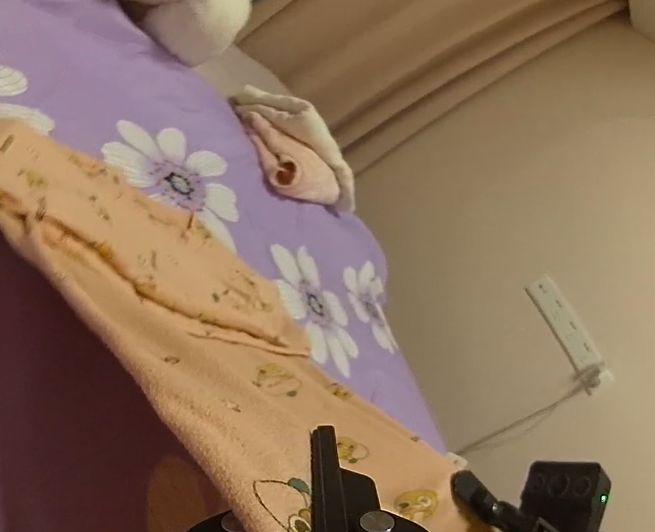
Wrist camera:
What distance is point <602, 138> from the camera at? 1.39 m
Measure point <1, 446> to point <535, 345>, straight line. 1.34 m
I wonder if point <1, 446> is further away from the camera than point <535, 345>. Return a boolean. false
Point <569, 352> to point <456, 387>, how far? 0.38 m
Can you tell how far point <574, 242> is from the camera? 1.28 m
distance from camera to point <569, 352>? 1.14 m
